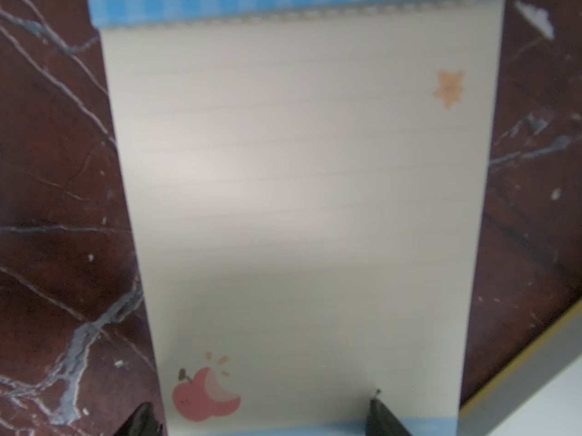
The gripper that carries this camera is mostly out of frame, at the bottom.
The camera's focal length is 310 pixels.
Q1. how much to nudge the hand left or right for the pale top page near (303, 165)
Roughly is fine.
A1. 1 centimeter right

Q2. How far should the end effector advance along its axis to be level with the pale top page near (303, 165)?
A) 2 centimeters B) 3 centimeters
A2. A) 2 centimeters

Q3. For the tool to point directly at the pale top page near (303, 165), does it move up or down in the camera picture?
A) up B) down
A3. A) up

